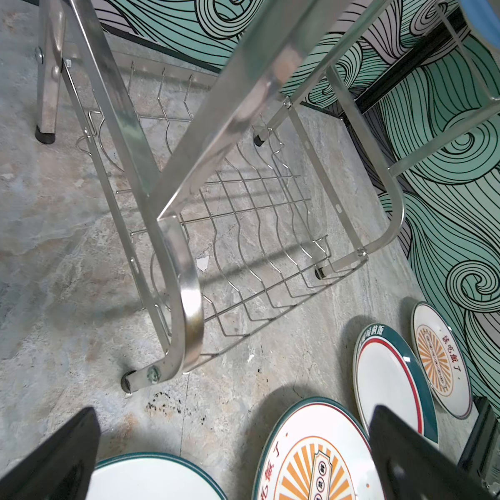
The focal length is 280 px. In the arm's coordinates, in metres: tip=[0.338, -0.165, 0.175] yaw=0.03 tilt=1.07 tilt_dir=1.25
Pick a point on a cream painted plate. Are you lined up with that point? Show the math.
Cream painted plate: pixel (316, 462)
Spot straight below the gripper: (114, 421)
Error right in the image: about 0.221 m
Error up in the image: about -0.039 m
Image right, in the arm's axes = (cos(yaw), sin(yaw)) = (cos(0.03), sin(0.03)) = (1.000, 0.030)
Image up, in the arm's axes = (-sin(yaw), cos(yaw)) = (-0.030, 1.000)
Move = error right * image right + error up * image up = 0.221 * (1.000, 0.030) + (-0.039) * (-0.030, 1.000) = (0.222, -0.032) m
Goal = tip + move = (0.338, -0.165) + (0.222, -0.032) = (0.560, -0.197) m
Distance to move = sqrt(0.222^2 + (-0.032)^2) = 0.224 m
Lined up (within 0.02 m)? 0.224 >= 0.02, so no
